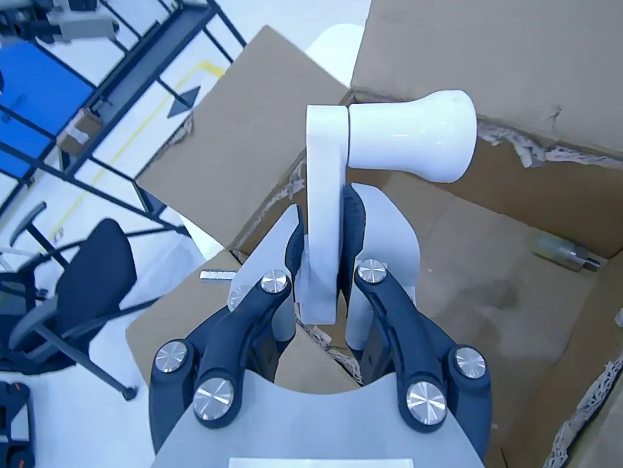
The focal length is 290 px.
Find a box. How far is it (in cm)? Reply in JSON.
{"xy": [84, 125], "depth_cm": 99.1}
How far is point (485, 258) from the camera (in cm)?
33.7
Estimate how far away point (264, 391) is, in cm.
6.4
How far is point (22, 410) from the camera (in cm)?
148.2
